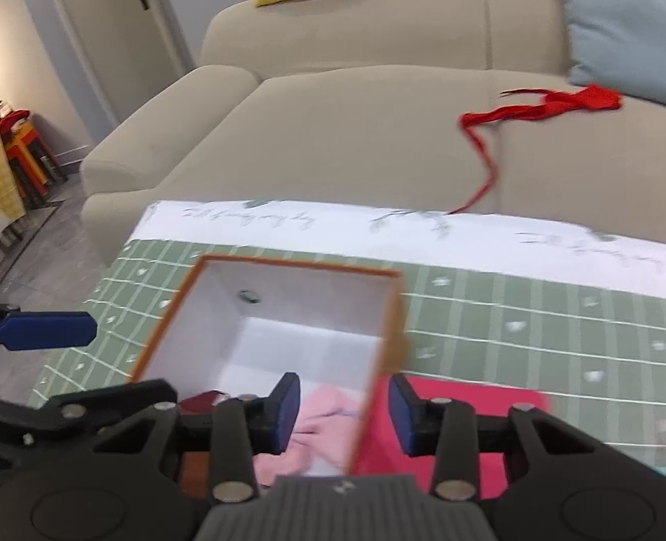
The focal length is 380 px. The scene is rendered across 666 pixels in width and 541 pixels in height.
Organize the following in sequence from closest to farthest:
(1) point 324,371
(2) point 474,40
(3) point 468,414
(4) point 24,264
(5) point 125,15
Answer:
1. (3) point 468,414
2. (1) point 324,371
3. (2) point 474,40
4. (4) point 24,264
5. (5) point 125,15

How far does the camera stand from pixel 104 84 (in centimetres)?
192.8

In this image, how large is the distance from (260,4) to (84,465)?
133.2 cm

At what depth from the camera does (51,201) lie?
2.04 meters

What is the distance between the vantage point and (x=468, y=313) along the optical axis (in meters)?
0.40

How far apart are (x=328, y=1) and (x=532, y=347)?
1.09 meters

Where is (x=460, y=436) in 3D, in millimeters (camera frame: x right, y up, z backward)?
(30, -39, -80)

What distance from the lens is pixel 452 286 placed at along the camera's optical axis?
16.93 inches

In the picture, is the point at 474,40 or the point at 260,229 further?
the point at 474,40

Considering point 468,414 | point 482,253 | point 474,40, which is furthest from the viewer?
point 474,40

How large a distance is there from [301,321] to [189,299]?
129 mm

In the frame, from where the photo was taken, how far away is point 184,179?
774 mm

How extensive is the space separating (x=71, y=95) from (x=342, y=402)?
2.40 meters

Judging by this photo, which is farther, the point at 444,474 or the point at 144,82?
the point at 144,82

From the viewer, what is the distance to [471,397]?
0.23 m

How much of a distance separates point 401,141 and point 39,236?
2.17 meters

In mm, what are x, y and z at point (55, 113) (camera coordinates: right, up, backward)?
(-1822, 1062, -1844)

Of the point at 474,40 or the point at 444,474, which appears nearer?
the point at 444,474

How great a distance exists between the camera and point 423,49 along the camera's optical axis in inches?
36.22

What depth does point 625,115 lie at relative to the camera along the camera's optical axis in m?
0.58

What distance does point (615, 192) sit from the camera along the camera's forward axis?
0.47 metres

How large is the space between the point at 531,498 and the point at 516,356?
340mm

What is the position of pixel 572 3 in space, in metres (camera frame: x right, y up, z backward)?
(0.591, 0.692, -0.634)
